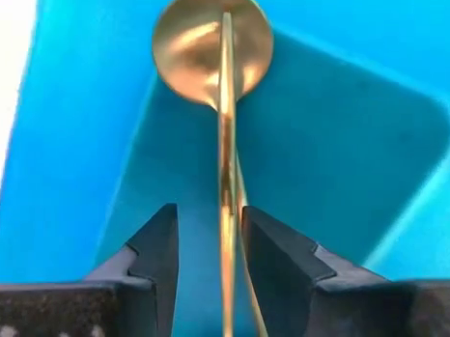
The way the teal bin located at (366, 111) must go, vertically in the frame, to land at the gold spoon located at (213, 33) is up.
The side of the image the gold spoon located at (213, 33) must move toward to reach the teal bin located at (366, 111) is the right.
